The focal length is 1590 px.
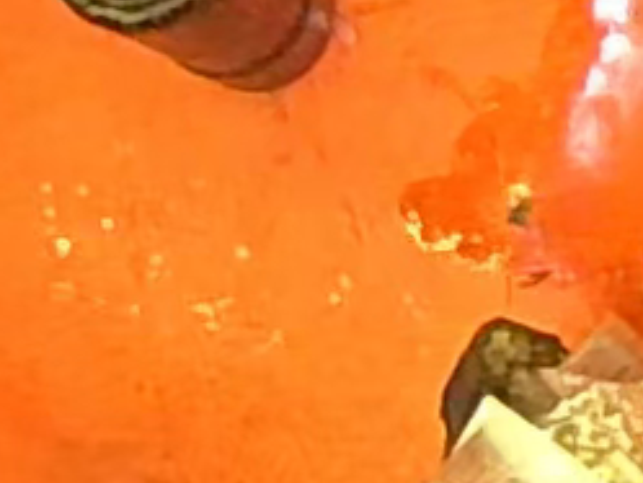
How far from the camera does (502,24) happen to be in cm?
52.2

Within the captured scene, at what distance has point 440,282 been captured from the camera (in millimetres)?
526

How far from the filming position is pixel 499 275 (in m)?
0.523

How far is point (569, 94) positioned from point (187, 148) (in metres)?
0.130

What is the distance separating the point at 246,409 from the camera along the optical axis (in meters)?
0.543

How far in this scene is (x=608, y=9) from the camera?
51.8cm

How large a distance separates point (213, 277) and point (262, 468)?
6.7cm

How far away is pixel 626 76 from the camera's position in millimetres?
517

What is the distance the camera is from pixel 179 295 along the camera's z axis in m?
0.547

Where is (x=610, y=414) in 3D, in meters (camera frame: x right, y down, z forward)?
(0.090, 0.054, 0.492)

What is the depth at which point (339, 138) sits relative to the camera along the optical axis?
53.5 centimetres

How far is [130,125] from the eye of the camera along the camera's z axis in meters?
0.549

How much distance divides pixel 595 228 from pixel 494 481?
0.290 ft

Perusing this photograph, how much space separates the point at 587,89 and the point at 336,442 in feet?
0.473

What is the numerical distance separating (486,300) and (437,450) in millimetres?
52

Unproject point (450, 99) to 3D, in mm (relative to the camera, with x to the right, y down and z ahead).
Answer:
(43, -47, 526)

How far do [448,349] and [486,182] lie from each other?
57 mm

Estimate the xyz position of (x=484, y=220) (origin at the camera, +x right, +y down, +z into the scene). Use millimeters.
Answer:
(54, -7, 524)
